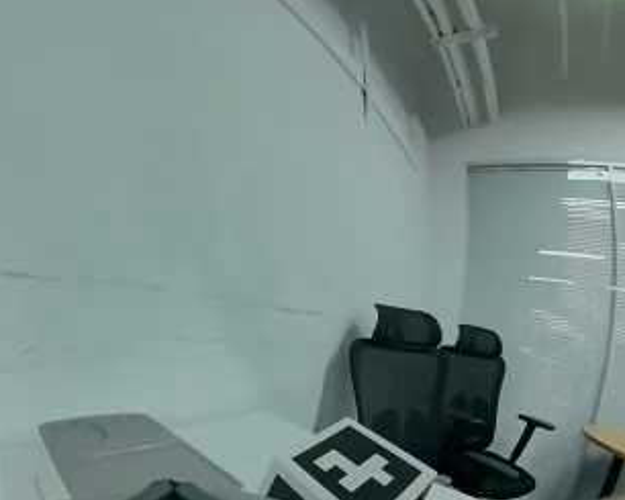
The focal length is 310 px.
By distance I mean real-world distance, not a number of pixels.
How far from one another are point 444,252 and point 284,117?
204.2 centimetres

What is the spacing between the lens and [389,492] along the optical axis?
0.13 meters

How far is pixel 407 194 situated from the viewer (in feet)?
7.10

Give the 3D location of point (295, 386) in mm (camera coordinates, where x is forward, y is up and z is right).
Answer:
(1026, -466, -37)

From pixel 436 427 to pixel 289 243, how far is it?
1.08 meters

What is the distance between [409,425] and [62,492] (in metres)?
1.36

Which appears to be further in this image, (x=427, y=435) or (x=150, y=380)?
(x=427, y=435)

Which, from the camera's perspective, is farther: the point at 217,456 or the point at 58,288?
the point at 217,456

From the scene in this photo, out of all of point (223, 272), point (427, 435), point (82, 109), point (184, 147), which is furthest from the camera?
point (427, 435)

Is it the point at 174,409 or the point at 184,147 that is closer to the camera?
the point at 174,409

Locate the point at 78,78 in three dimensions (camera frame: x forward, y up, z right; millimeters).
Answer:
(457, 356, -386)

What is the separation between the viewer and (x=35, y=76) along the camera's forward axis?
38.5cm

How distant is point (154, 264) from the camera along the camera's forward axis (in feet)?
1.87

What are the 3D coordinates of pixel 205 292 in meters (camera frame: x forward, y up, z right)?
(0.689, -0.094, -0.243)

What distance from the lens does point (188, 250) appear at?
0.65 m

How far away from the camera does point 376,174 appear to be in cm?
168.5

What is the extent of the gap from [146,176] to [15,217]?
0.27 meters

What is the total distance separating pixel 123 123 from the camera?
21.07 inches

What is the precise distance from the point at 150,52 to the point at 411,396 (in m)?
1.48

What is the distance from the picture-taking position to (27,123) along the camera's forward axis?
371mm

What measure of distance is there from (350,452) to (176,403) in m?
0.59

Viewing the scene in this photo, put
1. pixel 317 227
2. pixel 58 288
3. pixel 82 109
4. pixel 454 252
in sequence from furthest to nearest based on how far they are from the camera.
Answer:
pixel 454 252
pixel 317 227
pixel 82 109
pixel 58 288

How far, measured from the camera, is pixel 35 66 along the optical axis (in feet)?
1.26
